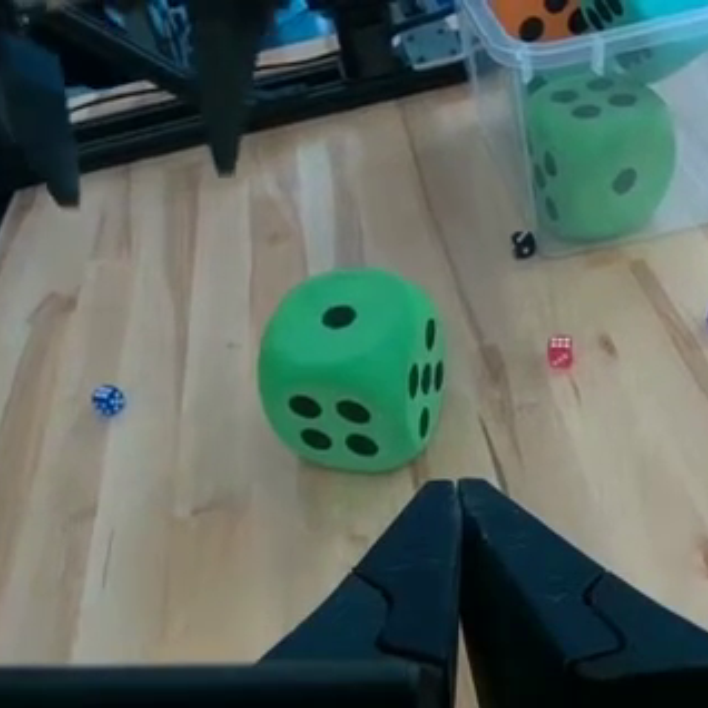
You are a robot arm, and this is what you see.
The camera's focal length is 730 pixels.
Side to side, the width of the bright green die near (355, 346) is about 95 millimetres.
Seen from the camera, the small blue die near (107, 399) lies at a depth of 454 millimetres.
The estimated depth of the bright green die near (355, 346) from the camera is 343 millimetres.
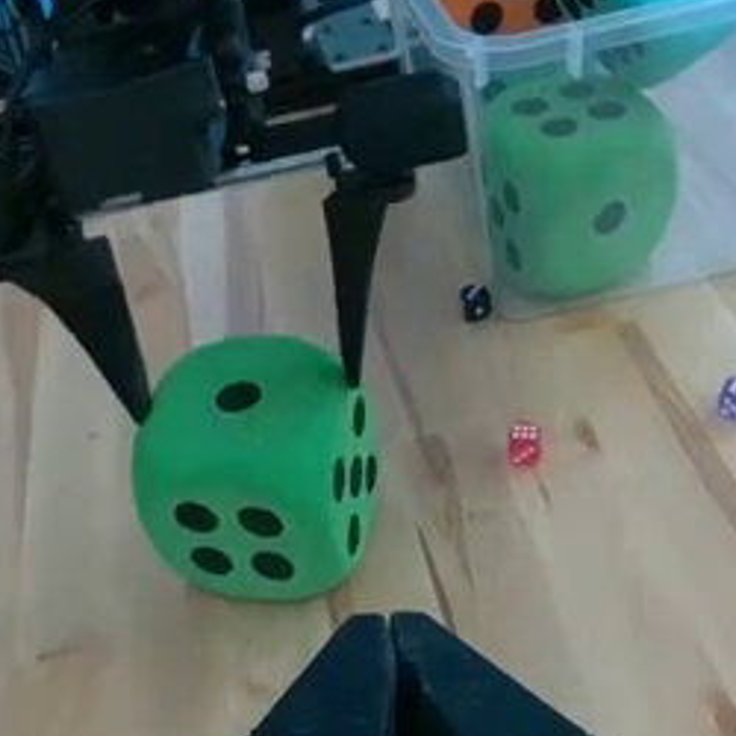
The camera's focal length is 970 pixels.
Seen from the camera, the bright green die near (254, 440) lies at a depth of 342 millimetres.
